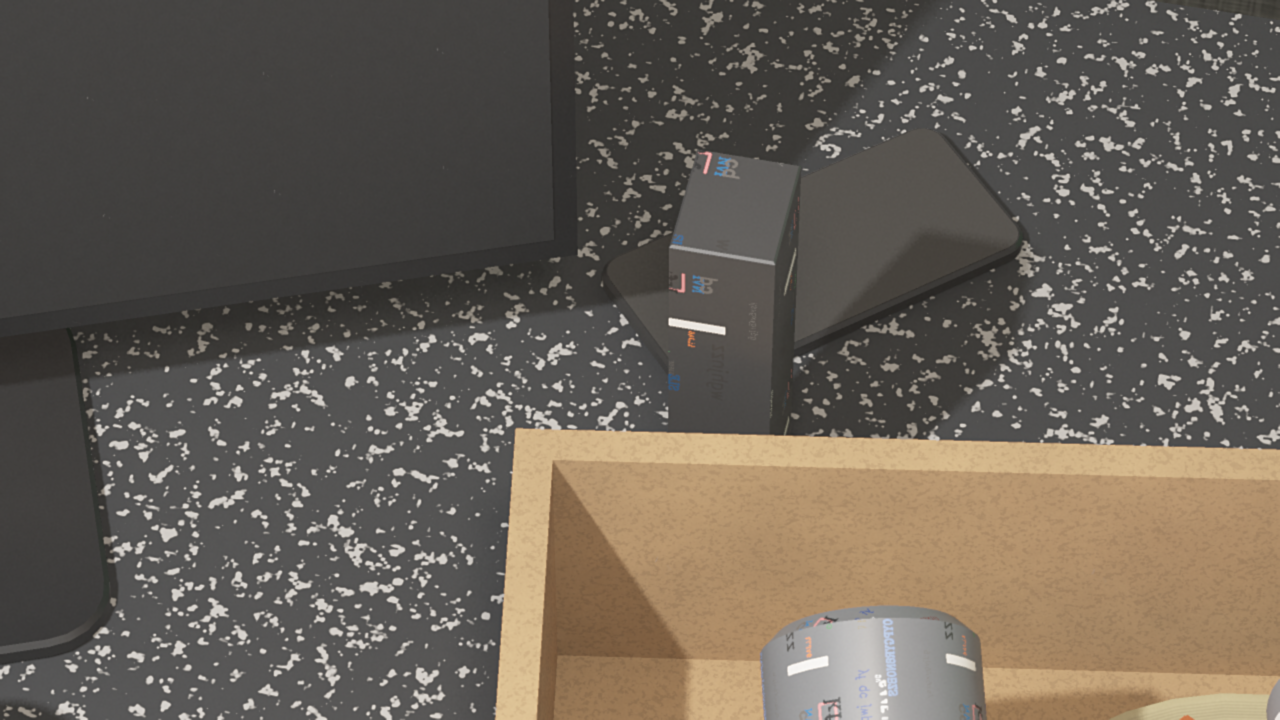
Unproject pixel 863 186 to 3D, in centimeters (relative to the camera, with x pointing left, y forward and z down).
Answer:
(-9.0, 180.2, -7.0)

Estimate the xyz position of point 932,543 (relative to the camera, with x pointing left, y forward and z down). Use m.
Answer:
(-0.105, 1.599, 0.066)

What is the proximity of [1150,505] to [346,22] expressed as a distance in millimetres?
330

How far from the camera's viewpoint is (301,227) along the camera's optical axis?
5.336 ft

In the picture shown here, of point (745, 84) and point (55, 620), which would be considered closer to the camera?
point (55, 620)

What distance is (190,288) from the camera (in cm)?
164.0

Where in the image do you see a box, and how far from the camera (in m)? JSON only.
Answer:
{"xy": [734, 298], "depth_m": 1.554}

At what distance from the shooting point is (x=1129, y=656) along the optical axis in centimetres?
164.7

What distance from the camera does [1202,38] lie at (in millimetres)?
1867

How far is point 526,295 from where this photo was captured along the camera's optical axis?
177.6 centimetres

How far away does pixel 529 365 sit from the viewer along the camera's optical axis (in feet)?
5.752

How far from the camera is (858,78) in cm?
185.2

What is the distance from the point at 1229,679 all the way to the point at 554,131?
12.71 inches

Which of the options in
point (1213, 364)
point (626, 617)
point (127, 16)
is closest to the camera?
point (127, 16)

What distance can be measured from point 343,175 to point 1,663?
8.95 inches

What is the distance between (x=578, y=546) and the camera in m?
1.608

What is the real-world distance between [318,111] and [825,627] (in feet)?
0.903

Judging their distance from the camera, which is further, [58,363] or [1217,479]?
[58,363]
